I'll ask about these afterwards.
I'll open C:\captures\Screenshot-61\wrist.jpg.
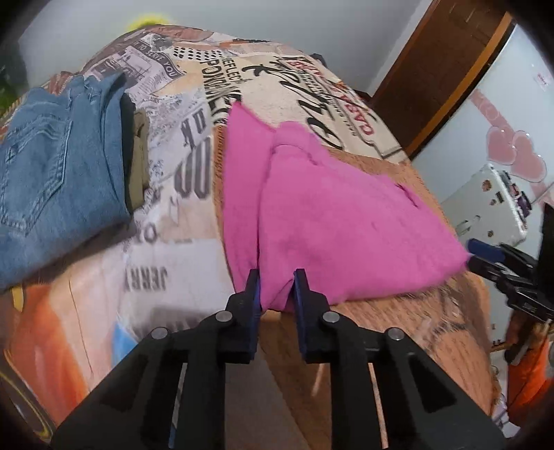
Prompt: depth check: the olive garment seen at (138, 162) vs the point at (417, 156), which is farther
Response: the point at (417, 156)

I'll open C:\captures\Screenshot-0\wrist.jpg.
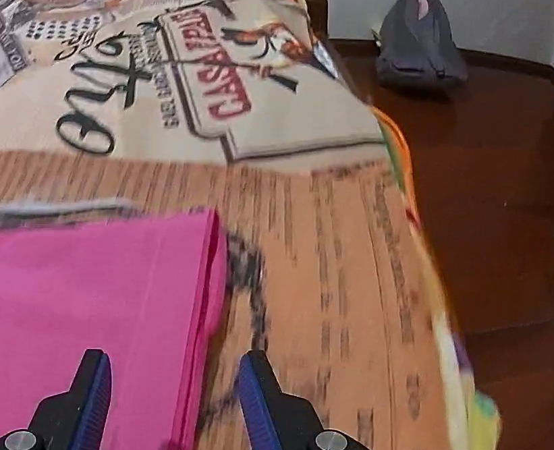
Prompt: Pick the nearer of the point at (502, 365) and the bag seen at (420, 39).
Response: the point at (502, 365)

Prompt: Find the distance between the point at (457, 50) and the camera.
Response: 1.333 meters

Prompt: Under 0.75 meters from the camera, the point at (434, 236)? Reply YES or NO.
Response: NO

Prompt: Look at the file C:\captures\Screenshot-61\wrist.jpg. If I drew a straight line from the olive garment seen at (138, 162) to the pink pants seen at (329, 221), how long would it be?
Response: 0.192 meters

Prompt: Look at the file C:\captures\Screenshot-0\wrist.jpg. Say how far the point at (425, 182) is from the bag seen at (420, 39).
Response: 0.541 meters

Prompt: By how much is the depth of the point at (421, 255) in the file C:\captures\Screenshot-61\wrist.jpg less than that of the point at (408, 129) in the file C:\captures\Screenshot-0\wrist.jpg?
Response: 1.118 meters

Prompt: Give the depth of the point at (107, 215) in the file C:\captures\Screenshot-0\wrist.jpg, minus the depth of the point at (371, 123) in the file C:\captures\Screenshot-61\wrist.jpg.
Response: -0.070 meters

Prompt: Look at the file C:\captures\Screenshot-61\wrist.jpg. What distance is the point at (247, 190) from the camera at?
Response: 0.147 meters

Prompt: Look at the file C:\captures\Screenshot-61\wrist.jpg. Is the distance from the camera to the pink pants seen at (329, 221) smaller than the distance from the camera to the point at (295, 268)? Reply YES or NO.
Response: NO

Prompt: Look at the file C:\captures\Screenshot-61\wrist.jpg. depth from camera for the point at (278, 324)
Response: 0.108 meters

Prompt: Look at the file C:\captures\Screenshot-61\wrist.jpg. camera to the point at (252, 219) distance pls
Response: 0.139 meters

